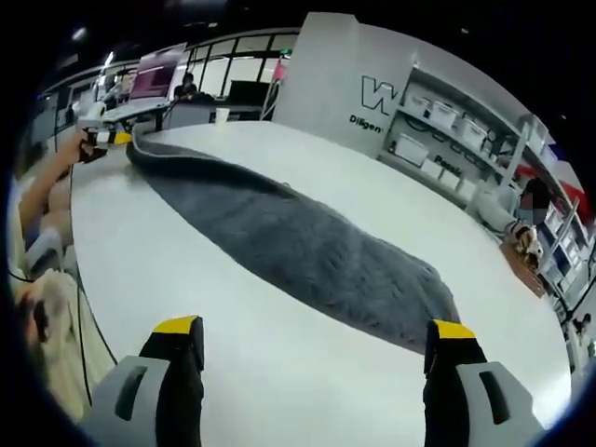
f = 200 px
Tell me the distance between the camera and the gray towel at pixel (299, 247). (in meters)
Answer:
0.26
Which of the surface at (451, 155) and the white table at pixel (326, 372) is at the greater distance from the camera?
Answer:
surface at (451, 155)
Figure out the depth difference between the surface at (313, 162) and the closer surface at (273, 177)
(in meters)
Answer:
0.18
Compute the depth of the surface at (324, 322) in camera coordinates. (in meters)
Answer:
0.19
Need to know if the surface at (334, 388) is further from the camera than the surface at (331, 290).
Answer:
no
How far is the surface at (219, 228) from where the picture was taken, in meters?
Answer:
0.24
